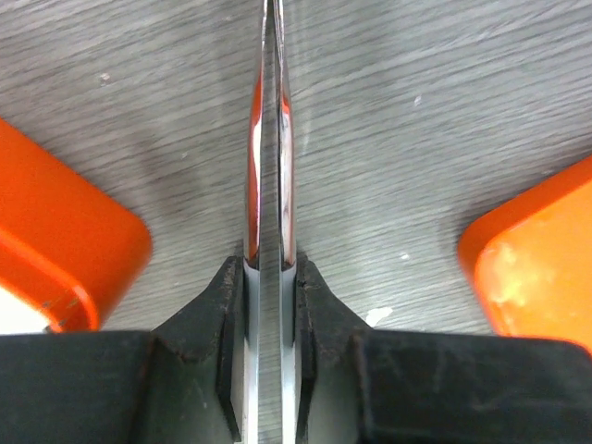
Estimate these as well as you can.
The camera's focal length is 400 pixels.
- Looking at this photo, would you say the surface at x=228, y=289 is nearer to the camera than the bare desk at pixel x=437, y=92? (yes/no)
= yes
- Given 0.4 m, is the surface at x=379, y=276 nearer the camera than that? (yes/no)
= yes
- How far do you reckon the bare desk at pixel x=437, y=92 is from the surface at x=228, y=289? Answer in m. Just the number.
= 0.092
